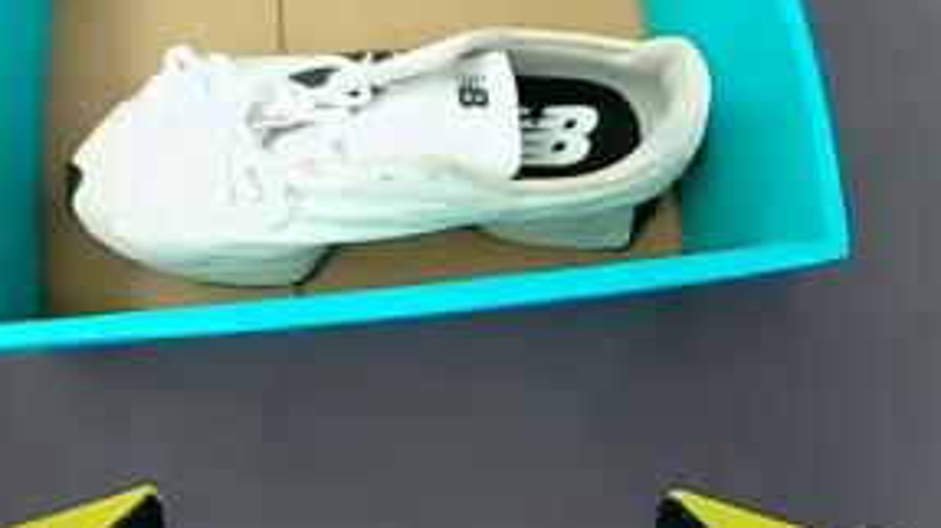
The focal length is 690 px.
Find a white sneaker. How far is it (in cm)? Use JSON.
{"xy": [552, 159], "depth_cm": 31.4}
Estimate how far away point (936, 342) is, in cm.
36.6
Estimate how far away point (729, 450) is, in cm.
35.3
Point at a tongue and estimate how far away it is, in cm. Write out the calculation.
Position in the image: (457, 116)
Edges: (349, 116), (516, 116)
Apparent size = 516 − 349 = 167 px
True size ≈ 6.5 cm
Depth = focal length × true size / apparent size = 690 × 6.5 / 167 = 26.9 cm
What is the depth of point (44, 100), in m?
0.351
